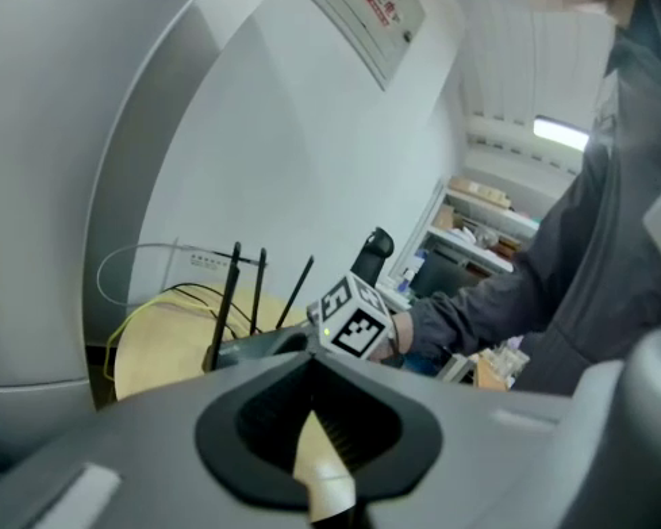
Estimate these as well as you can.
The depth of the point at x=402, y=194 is 1.429 meters.
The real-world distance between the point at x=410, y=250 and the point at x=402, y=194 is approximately 0.654 meters.
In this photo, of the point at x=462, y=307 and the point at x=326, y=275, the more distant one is the point at x=326, y=275.
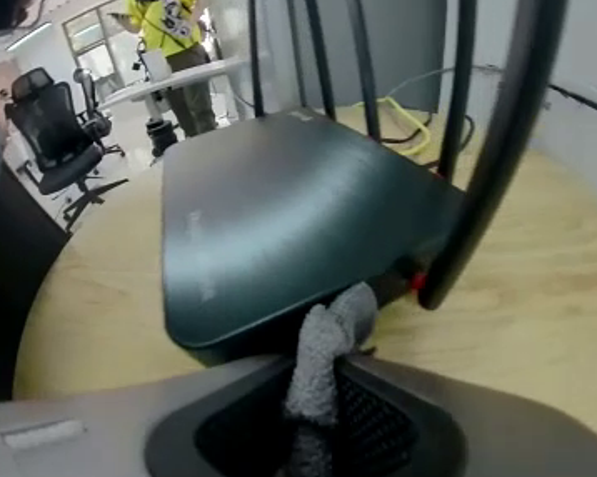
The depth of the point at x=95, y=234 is 0.230 meters.
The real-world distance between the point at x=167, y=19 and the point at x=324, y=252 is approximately 1.644 meters.
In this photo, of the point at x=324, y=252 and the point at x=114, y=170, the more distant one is the point at x=114, y=170.
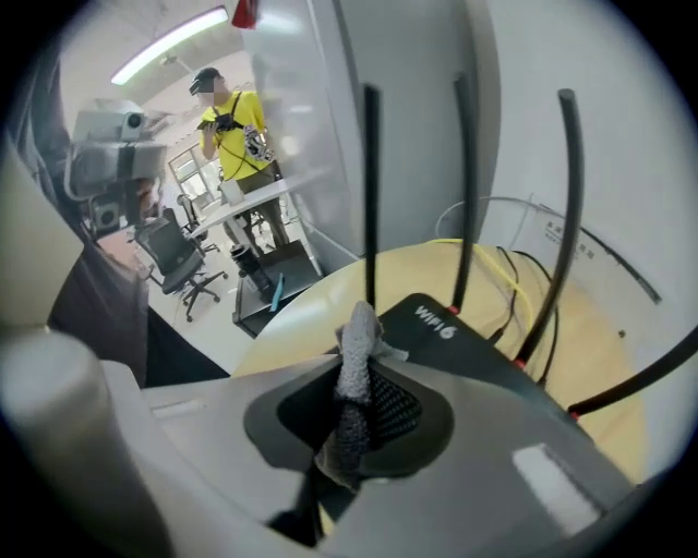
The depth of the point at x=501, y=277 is 0.195 meters.
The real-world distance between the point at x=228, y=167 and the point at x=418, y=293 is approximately 1.433 meters.
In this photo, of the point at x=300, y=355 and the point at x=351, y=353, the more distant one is the point at x=300, y=355.
